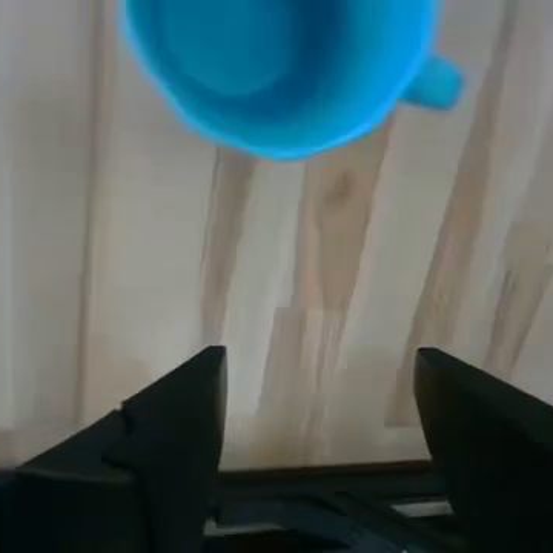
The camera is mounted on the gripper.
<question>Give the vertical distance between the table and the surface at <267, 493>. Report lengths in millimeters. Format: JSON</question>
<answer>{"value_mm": 17}</answer>
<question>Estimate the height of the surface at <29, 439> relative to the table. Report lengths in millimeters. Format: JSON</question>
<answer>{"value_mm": 0}</answer>
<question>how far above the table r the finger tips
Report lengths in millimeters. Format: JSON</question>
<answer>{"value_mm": 149}</answer>
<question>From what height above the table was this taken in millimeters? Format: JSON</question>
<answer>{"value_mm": 236}</answer>
